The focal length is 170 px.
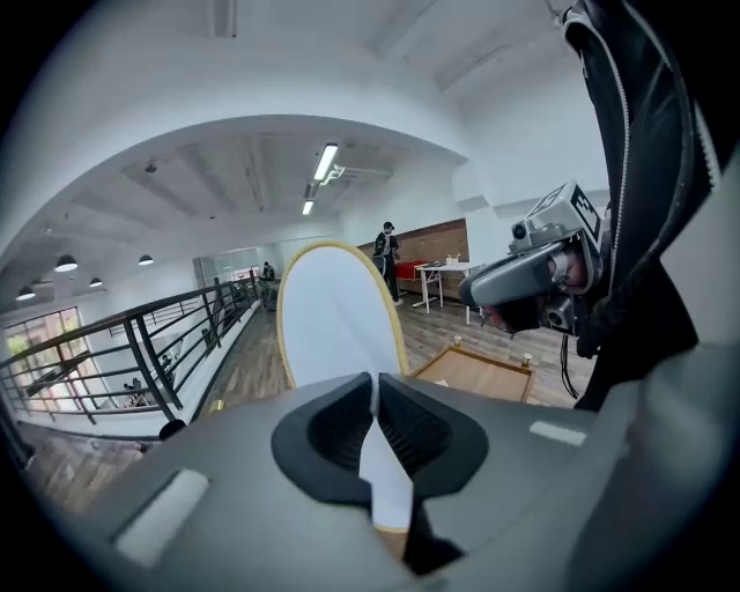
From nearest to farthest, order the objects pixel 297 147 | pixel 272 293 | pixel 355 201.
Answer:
pixel 297 147 → pixel 272 293 → pixel 355 201

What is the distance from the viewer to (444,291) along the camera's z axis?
120.40 inches

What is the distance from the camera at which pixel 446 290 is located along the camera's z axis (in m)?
3.003

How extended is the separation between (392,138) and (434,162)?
156.2cm

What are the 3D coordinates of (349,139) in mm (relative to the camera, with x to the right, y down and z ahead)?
(-387, -2618, 2472)

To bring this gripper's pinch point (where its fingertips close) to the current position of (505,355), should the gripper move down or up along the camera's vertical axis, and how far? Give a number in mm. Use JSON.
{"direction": "down", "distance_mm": 563}

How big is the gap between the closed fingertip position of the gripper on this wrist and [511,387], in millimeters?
449

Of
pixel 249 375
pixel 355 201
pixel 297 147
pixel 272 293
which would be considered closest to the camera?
pixel 249 375

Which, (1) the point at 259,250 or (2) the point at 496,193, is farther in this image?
(1) the point at 259,250

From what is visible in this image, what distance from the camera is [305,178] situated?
3.925 m

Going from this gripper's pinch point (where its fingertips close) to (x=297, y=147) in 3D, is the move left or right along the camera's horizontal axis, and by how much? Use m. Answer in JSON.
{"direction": "left", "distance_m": 1.447}

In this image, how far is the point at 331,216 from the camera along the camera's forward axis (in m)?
5.946

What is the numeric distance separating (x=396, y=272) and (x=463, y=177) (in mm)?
1869

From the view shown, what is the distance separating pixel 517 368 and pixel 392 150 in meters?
3.940

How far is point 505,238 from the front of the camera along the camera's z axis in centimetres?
184.8

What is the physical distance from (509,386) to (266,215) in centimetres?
698.2

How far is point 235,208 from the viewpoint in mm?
4605

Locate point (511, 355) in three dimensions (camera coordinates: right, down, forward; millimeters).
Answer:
(1288, 616, 1293)

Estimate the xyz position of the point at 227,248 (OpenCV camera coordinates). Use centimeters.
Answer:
(-498.8, -141.4, 490.3)

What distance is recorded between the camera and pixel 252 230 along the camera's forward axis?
17.018 ft

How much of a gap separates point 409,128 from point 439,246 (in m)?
2.016

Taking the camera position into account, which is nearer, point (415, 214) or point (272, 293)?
point (415, 214)

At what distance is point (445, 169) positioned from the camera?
2.312 metres

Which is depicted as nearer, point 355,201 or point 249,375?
point 249,375

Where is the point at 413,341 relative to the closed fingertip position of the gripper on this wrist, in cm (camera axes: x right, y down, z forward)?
(46.9, 55.5, 181.7)

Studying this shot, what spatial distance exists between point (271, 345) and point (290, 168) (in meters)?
3.782

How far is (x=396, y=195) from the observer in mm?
3444
